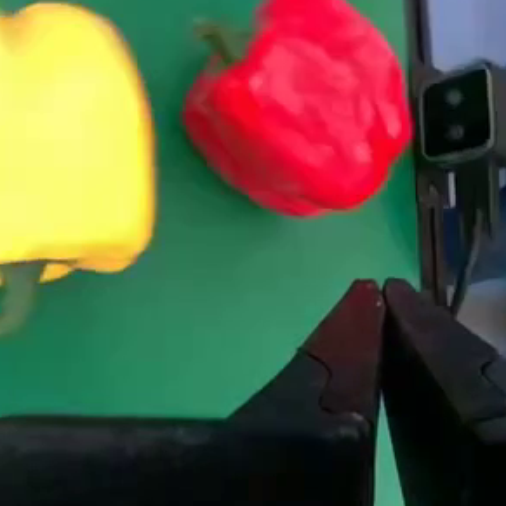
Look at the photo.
Q1. If the arm must approach the yellow pepper seen at column 0, row 126 from the side without crossing over the tiny red pepper seen at column 298, row 120 in the image, should it come from the left or right?
A1. left

Q2. When the yellow pepper seen at column 0, row 126 is dragged toward the photo's centre, which side of it trails, right or left?
A2. left

